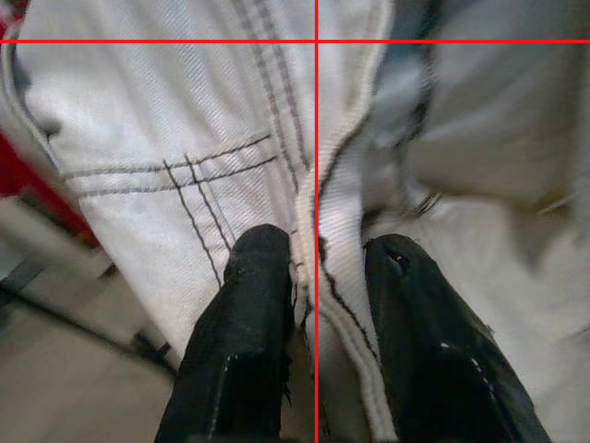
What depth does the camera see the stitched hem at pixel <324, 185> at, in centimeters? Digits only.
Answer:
8.1
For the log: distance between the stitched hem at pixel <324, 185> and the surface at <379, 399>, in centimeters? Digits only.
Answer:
4.4
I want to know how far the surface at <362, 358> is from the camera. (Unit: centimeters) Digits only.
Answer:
7.5
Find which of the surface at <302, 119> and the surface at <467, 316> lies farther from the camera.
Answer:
surface at <302, 119>
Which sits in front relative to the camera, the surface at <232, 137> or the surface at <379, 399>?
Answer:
surface at <379, 399>
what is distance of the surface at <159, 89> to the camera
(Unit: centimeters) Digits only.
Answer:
11.2
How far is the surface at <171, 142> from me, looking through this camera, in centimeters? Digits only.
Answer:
11.4
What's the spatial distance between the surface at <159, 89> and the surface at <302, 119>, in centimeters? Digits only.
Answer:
4.6
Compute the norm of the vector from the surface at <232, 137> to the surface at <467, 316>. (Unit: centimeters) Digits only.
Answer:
7.8
